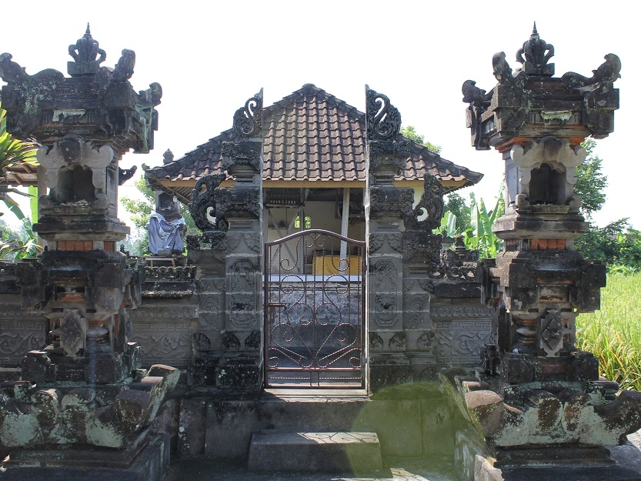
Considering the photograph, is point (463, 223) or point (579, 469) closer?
point (579, 469)

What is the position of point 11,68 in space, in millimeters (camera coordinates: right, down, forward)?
(-2474, -1379, 4338)

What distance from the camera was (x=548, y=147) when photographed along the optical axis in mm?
4209

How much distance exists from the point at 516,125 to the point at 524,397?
208 cm

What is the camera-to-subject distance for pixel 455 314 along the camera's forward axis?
5.54 metres

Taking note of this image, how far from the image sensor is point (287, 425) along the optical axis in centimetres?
528

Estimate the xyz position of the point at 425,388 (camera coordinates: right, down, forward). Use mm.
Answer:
(1070, 1498, 5450)

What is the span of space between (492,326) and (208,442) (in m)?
2.94

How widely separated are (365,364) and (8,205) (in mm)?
7000

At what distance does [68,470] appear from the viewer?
406 cm

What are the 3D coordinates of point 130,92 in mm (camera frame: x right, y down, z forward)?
(-1500, -1167, 4275)

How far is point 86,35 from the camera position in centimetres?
448

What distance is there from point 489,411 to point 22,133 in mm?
4213

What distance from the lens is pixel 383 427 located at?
533cm

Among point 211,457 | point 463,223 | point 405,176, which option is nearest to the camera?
point 211,457

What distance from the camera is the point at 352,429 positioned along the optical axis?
529cm

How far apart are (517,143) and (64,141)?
362 centimetres

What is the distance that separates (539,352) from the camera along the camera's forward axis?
14.0 feet

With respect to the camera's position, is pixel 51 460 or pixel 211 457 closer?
pixel 51 460

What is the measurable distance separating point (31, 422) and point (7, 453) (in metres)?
1.44

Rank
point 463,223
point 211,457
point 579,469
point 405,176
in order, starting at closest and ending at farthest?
point 579,469 → point 211,457 → point 405,176 → point 463,223

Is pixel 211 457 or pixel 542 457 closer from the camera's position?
pixel 542 457

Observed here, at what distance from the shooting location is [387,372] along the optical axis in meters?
5.41
